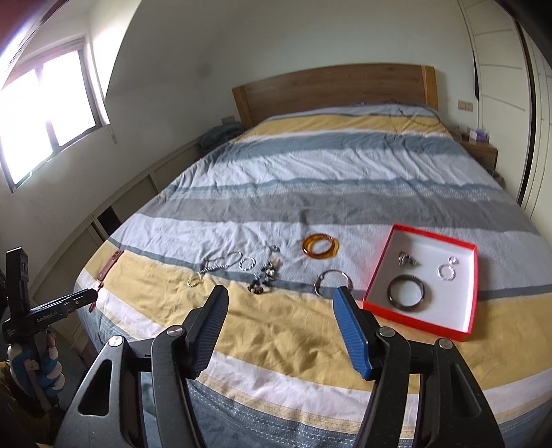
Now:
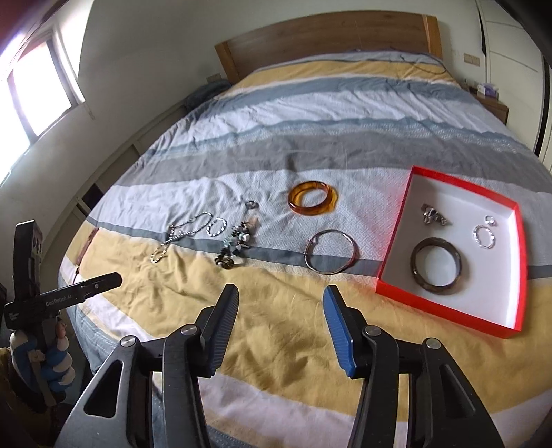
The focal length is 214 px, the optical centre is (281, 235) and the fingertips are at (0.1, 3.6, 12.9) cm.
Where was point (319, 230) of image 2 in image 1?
[325, 270]
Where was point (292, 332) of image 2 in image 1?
[307, 335]
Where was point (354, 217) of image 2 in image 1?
[350, 261]
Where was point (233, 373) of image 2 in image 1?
[264, 365]
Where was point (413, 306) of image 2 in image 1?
[389, 319]
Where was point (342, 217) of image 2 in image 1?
[341, 261]
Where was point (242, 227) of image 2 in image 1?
[268, 265]
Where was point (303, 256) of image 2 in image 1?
[313, 287]
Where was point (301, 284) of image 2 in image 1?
[312, 305]
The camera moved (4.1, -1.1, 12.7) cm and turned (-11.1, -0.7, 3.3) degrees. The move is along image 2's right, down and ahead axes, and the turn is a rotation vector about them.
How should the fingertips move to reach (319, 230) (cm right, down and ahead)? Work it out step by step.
Match in image 1: (325, 270)
Lens distortion: small
With the camera's turn undone = (325, 270) rotated by (11.1, 0.7, -3.3) degrees = (328, 226)
Shift in x = 328 − 319 = 9 px, too small to triangulate
Estimated depth ≈ 30.3 cm
Right of the camera ≈ 5.5 cm
Down from the camera ≈ -0.6 cm
Offset = (right, down, depth) − fingertips = (5.5, -0.6, 30.3) − (0.1, 3.6, 12.9) = (5.4, -4.2, 17.4) cm
Between the fingers? no
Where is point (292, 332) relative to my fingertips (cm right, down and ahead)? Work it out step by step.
Match in image 1: (307, 335)
Lens distortion: too large to triangulate
Estimated depth ≈ 21.9 cm
Right of the camera ≈ 1.3 cm
Down from the camera ≈ 10.8 cm
Offset = (right, down, depth) − fingertips = (1.3, 10.8, 21.9) − (0.1, 3.6, 12.9) = (1.2, 7.2, 9.0) cm
Between the fingers? no
